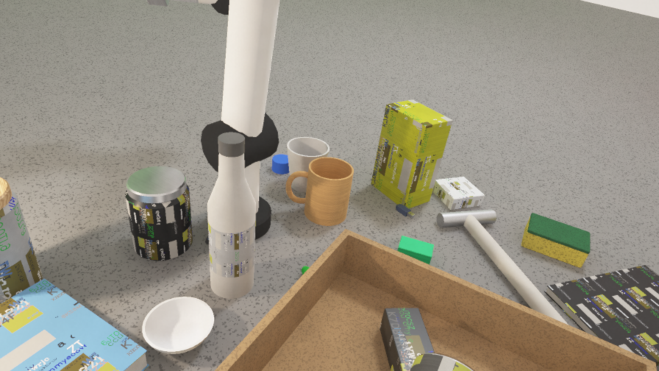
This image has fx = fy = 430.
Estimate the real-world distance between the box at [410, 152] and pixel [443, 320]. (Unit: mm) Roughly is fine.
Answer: 304
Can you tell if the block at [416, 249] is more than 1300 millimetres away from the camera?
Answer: No
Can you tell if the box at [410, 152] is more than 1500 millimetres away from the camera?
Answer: No
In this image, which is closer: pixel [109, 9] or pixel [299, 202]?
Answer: pixel [299, 202]
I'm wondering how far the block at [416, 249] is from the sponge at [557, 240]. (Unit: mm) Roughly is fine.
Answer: 253
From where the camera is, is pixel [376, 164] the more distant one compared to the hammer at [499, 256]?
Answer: Yes
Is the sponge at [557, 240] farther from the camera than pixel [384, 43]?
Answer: No
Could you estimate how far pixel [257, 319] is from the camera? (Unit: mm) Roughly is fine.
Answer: 573
